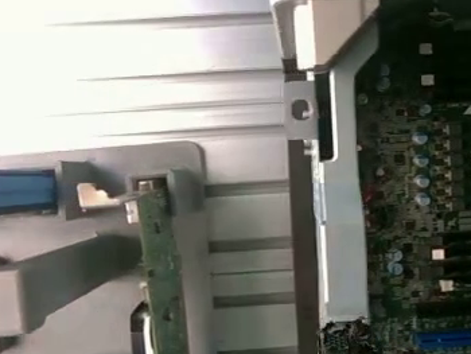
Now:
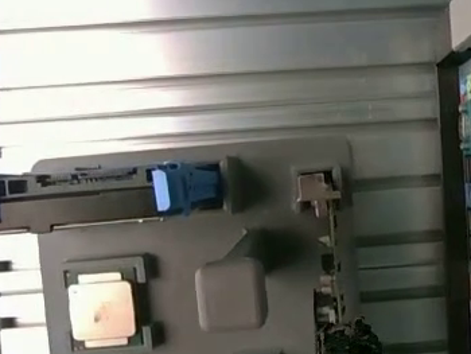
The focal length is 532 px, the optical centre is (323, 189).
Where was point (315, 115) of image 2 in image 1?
[169, 120]
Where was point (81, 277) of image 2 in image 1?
out of view
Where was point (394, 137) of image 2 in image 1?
[248, 143]
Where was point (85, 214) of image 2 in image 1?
out of view
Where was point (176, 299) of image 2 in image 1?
hidden
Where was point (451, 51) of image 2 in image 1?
[284, 58]
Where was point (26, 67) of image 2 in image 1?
out of view
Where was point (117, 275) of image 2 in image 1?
out of view
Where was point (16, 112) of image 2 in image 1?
out of view
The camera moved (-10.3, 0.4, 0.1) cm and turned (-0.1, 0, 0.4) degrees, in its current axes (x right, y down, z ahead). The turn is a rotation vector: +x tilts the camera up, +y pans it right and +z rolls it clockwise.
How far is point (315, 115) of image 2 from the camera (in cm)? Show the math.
Match in image 1: (169, 120)
Lens distortion: small
Corrected for the turn = (169, 120) rotated by (0.1, 0, -0.4) degrees = (168, 120)
Disparity in x = 168 - 315 = -147 px
Pixels from centre = 168 - 323 = -155 px
Depth = (focal length × move right - pixels from centre × move ahead) / disparity = (532 × (-10.3) - (-155) × 0.1) / (-147) = (-5479.6 - (-15.5)) / (-147) = -5464.1 / (-147) = 37.2 cm
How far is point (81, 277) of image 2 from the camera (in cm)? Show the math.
Match in image 1: out of view, so can't triangulate
Estimated depth ≈ 34.7 cm
